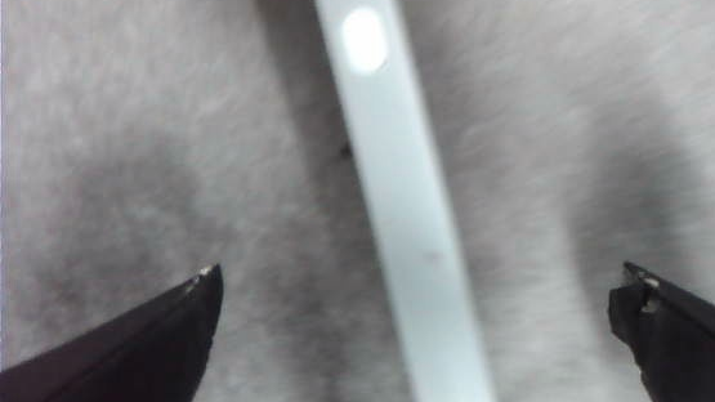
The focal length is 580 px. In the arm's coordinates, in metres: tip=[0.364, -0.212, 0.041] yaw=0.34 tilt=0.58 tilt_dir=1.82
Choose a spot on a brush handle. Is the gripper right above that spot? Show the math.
Brush handle: pixel (393, 192)
Going straight down, the gripper lands at: (417, 287)
Gap right in the image: about -0.007 m
Gap up in the image: about 0.026 m
Image right, in the arm's axes = (cos(yaw), sin(yaw)) = (cos(0.34), sin(0.34)) = (0.943, 0.333)
Image up, in the arm's axes = (-sin(yaw), cos(yaw)) = (-0.333, 0.943)
Move = gap right * image right + gap up * image up = -0.007 * (0.943, 0.333) + 0.026 * (-0.333, 0.943) = (-0.015, 0.022) m
New position = tip + move = (0.364, -0.212) + (-0.015, 0.022) = (0.349, -0.190) m
Distance to move = sqrt((-0.015)^2 + 0.022^2) = 0.027 m
Lined up (within 0.02 m)? 0.027 >= 0.02, so no
